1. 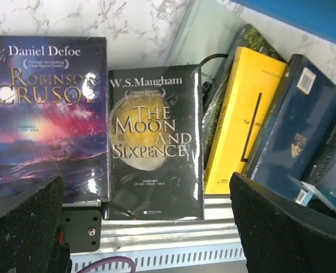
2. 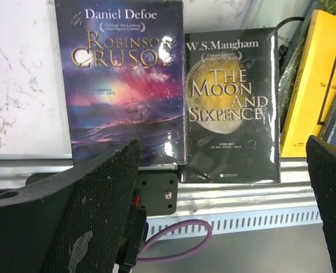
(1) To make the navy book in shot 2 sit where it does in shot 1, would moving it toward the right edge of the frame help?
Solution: no
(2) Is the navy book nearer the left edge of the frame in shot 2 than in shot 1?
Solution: no
